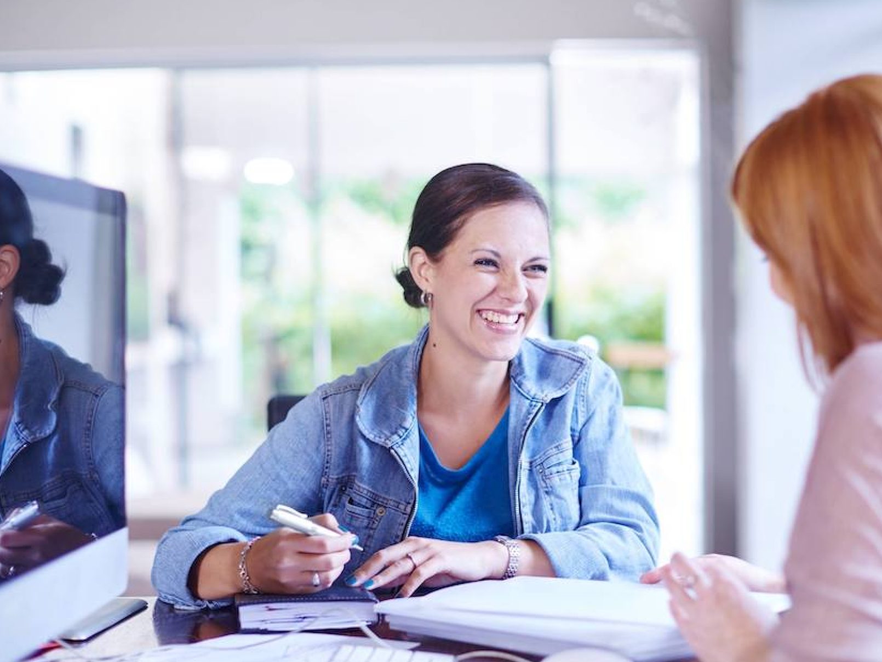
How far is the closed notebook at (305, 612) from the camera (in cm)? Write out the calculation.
Endpoints: (234, 610), (377, 603)
Physical size ≈ 16.5 cm
Size in pixels = sqrt((377 - 234)^2 + (610 - 603)^2) = 143 px
Focal length ≈ 1020 px
Depth = focal length * physical size / size in pixels = 1020 * 16.5 / 143 = 117.7 cm
